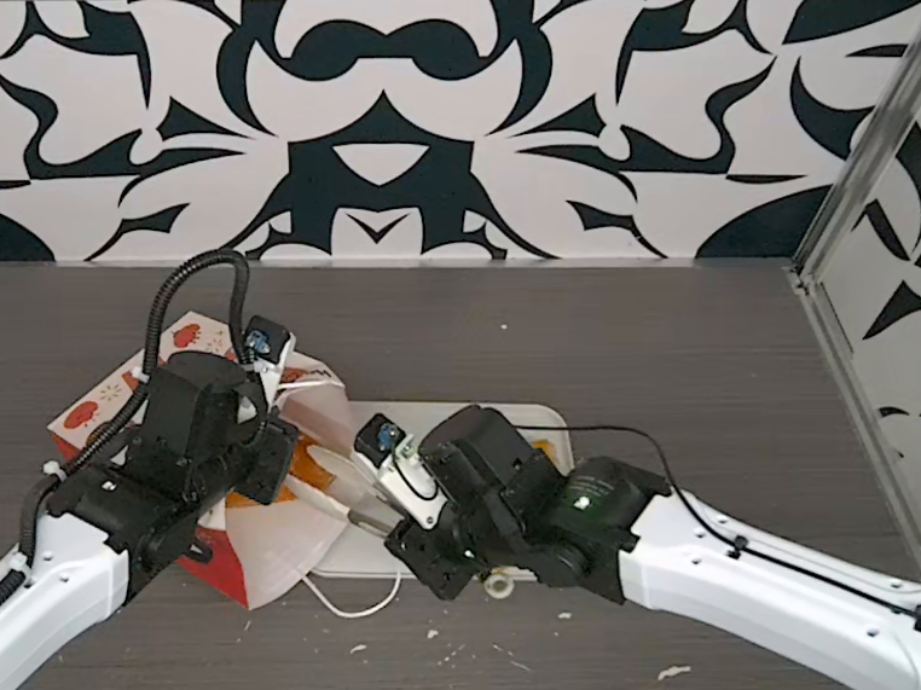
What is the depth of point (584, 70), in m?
1.067
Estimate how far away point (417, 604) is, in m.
0.932
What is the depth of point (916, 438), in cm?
106.0
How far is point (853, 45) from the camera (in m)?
1.025
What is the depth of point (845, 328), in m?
1.217
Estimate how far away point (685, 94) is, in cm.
108.2
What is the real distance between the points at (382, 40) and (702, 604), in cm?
71.7
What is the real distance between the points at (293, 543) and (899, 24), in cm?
86.9
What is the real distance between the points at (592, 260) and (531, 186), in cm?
15.3
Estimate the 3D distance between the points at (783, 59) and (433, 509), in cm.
71.4
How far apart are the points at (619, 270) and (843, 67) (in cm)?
35.6
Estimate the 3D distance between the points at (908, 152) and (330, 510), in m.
0.826
